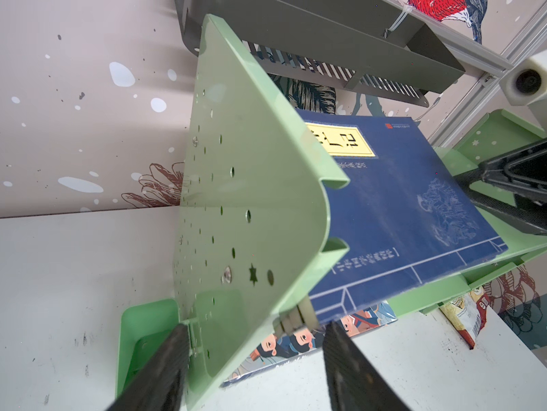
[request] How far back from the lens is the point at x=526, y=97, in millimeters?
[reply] about 226 millimeters
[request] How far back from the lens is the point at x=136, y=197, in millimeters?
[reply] about 454 millimeters
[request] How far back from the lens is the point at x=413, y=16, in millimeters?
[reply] about 381 millimeters
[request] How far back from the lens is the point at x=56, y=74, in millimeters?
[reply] about 277 millimeters
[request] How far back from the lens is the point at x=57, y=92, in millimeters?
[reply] about 290 millimeters
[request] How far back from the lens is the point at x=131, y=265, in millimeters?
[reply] about 378 millimeters
